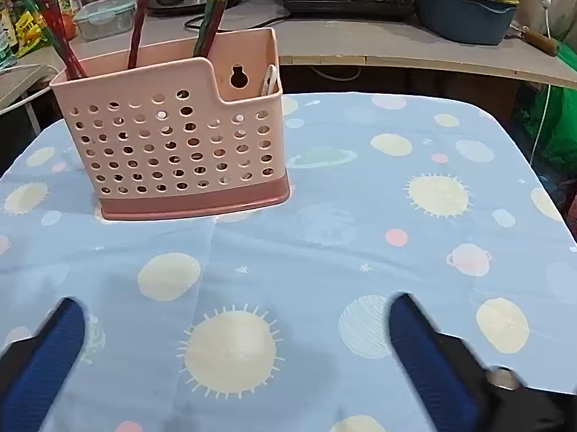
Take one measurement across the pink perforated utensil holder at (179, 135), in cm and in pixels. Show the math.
True size: about 15.8 cm
Edge pixels: (160, 43), (184, 216)
Size in the image = sqrt((184 - 160)^2 + (216 - 43)^2) = 175 px
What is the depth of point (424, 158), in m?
0.371
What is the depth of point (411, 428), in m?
0.177
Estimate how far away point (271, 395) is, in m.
0.211
